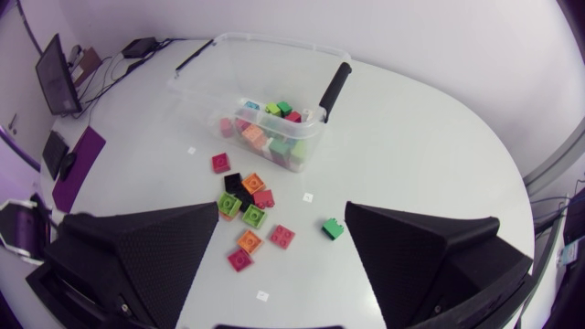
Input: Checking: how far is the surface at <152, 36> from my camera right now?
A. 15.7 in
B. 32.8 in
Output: B.
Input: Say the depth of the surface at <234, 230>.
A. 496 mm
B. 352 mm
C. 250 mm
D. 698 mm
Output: B.
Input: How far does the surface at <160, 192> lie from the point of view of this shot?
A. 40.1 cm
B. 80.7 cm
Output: A.
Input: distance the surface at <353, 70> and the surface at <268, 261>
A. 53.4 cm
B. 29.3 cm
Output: A.
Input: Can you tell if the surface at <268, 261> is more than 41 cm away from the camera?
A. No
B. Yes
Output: A.
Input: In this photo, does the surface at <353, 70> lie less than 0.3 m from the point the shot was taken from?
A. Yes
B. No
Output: B.
